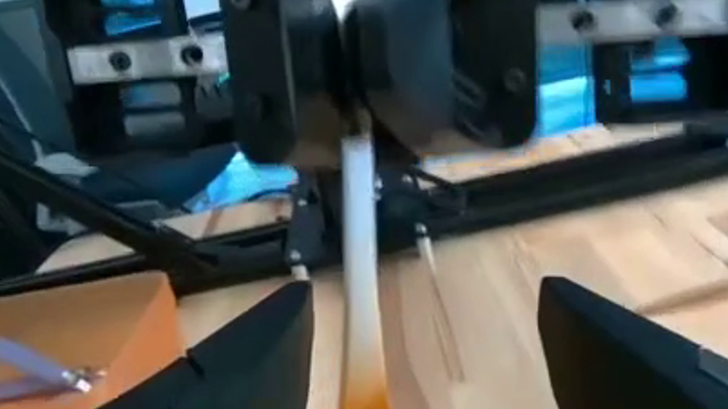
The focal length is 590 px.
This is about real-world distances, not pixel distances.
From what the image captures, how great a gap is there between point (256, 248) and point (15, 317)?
7.51 inches

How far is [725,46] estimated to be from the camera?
147mm

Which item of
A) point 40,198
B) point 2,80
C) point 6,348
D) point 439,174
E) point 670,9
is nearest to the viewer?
point 670,9

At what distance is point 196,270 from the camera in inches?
20.24

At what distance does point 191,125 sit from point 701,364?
5.56 inches

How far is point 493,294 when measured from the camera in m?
0.424

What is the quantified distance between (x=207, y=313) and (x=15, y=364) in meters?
0.139

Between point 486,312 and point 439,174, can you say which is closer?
point 486,312

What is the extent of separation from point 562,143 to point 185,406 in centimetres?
61.0

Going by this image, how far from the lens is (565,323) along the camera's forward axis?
0.092 metres

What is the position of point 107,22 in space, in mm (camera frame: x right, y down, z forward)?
(-72, -51, 165)

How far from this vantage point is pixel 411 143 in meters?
0.121

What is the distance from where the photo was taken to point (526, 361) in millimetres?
355

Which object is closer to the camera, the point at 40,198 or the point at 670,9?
the point at 670,9

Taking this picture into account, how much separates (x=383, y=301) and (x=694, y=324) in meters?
0.210

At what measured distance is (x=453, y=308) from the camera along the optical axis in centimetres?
41.9

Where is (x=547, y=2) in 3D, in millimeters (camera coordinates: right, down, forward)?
(48, -53, 151)

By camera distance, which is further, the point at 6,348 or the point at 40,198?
the point at 40,198

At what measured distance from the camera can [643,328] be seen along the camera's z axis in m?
0.081

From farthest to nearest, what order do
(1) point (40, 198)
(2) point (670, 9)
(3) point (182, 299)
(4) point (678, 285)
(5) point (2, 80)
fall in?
(5) point (2, 80), (3) point (182, 299), (1) point (40, 198), (4) point (678, 285), (2) point (670, 9)

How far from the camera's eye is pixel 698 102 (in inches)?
6.07

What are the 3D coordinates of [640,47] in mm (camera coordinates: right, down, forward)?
(75, -42, 156)
